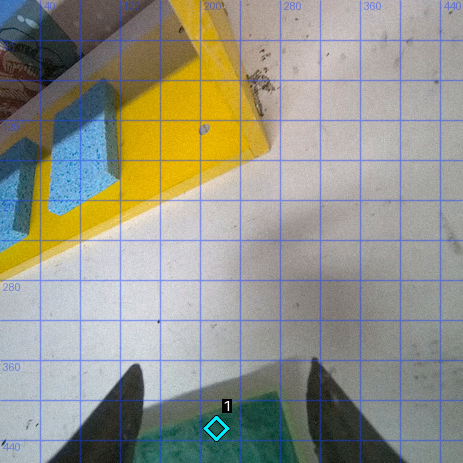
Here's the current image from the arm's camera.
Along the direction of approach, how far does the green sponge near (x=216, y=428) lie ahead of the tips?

1.9 cm

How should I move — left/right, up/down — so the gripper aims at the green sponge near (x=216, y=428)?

left by 0.3 cm, down by 6.9 cm

